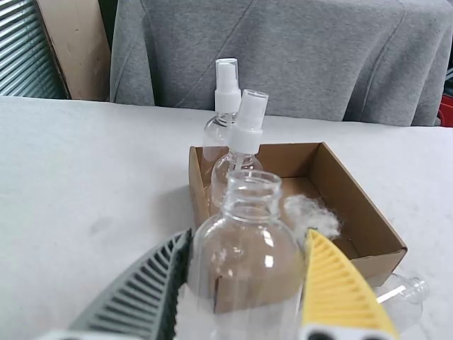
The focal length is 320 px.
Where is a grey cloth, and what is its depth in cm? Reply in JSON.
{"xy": [283, 57], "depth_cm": 44.0}
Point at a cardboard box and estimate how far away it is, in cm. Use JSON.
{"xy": [354, 205], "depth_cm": 30.3}
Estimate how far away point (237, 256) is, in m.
0.11
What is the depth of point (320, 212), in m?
0.34
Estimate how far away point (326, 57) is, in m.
0.44
